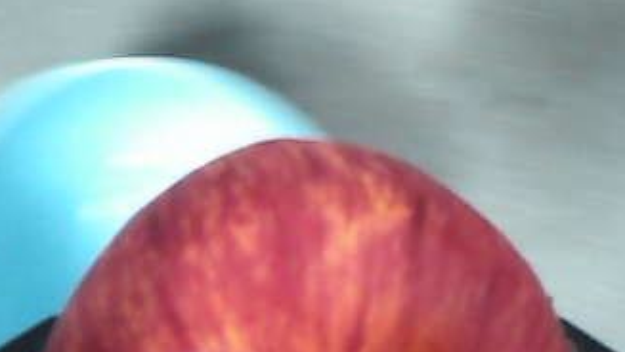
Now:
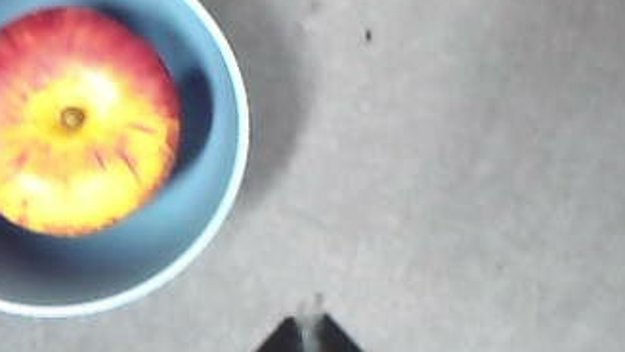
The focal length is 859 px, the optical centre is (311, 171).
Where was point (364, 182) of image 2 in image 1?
hidden
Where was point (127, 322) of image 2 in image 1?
out of view
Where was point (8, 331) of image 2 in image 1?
out of view
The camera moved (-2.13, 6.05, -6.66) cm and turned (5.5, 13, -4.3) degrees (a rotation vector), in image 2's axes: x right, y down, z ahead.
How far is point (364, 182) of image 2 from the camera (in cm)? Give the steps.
In image 1: hidden, so can't triangulate
Depth by eye ≈ 34.1 cm
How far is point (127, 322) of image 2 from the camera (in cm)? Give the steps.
In image 1: out of view, so can't triangulate
Depth by eye ≈ 33.2 cm
